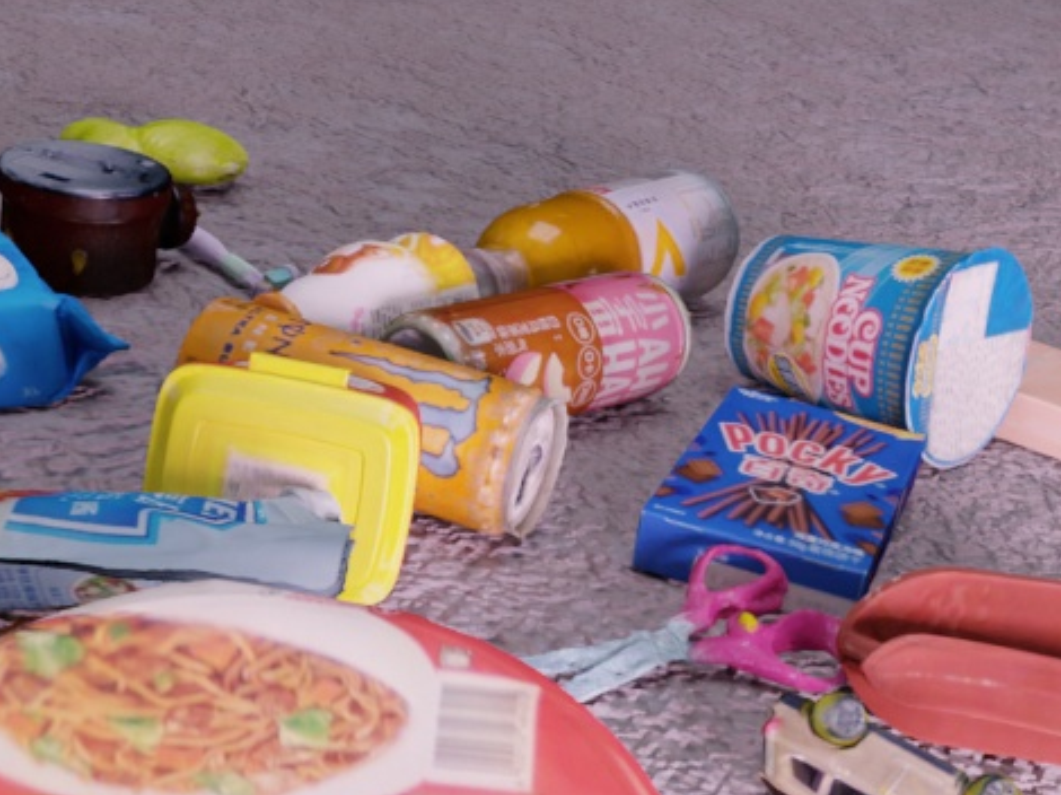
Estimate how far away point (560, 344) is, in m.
0.850
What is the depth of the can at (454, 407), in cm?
79.3
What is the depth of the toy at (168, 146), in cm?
113.9
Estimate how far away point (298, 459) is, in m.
0.682
